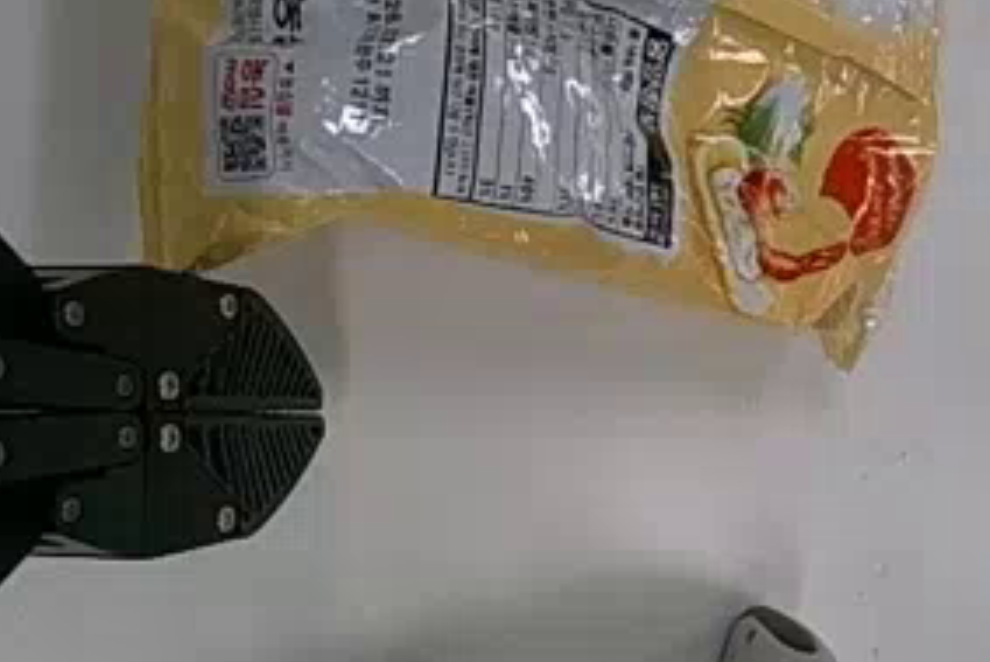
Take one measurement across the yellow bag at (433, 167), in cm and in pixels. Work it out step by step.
Physical size ≈ 21.7 cm
Endpoints: (145, 161), (921, 179)
Size in the image = √((921 − 145)² + (179 − 161)²) = 776 px
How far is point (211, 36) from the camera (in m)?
0.157
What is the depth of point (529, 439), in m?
0.249
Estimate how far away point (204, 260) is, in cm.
17.4
